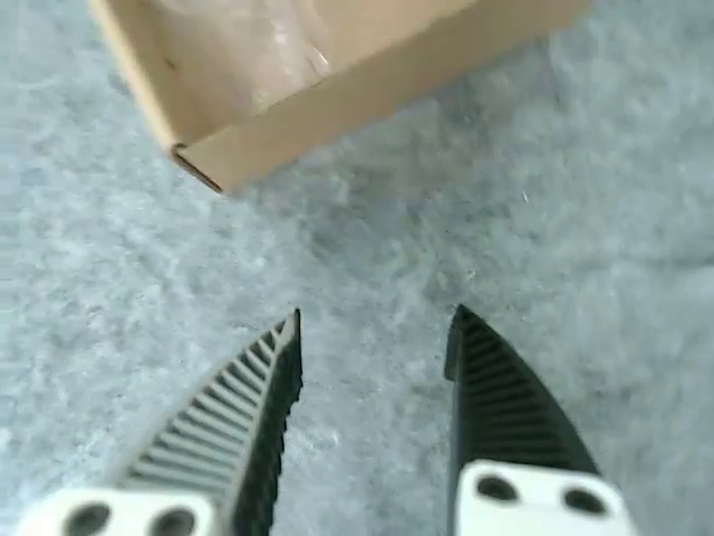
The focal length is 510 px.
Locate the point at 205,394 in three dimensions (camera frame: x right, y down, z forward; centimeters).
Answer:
(-2.9, 2.6, 10.3)

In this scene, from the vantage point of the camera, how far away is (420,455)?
17.2 centimetres

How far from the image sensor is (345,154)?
6.78 inches

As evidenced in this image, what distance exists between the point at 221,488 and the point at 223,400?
0.024 metres

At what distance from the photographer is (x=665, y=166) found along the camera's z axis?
16.5 centimetres

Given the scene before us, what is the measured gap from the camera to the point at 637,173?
16.5 cm

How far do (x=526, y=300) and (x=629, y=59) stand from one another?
0.085m

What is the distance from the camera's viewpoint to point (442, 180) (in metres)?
0.170

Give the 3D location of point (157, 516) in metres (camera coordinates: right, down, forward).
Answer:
(-0.026, 0.034, 0.069)

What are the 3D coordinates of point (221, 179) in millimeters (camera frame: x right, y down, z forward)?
(-41, -28, 162)

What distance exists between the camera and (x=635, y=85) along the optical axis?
0.538 feet

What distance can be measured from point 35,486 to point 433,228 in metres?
0.166

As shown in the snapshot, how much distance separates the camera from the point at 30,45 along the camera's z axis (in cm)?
17.6

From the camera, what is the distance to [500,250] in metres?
0.169

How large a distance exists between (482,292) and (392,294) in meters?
0.030

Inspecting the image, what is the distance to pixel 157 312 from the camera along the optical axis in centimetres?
17.6

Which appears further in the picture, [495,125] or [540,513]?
[495,125]

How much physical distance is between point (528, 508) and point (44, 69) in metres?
0.197

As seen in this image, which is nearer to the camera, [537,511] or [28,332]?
[537,511]

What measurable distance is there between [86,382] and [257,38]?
0.131m

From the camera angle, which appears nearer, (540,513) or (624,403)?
(540,513)
